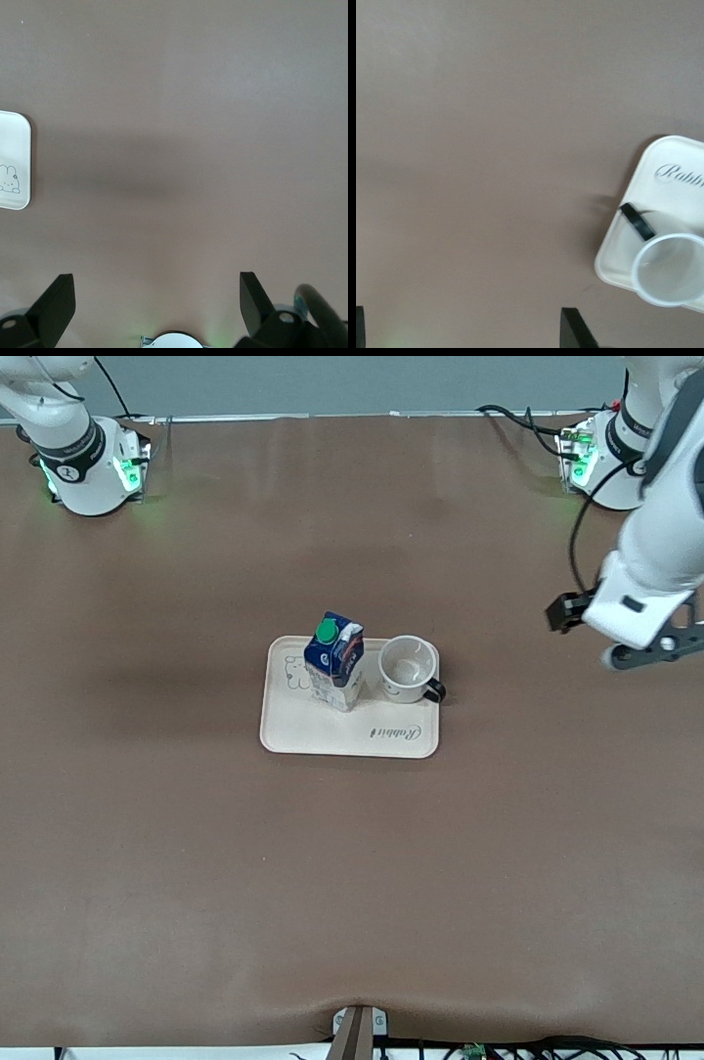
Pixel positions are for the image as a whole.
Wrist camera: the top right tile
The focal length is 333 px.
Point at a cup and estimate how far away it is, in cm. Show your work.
Pixel: (675, 268)
Endpoints: (668, 214), (676, 305)
Span in pixels = sqrt((676 - 668)**2 + (305 - 214)**2) = 91 px
Actual span ~ 11.5 cm
Distance = focal length * actual span / span in pixels = 333 * 11.5 / 91 = 42.1 cm
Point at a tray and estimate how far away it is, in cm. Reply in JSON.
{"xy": [686, 175], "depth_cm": 42.7}
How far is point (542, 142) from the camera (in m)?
0.440
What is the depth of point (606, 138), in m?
0.429
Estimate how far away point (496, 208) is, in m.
0.476
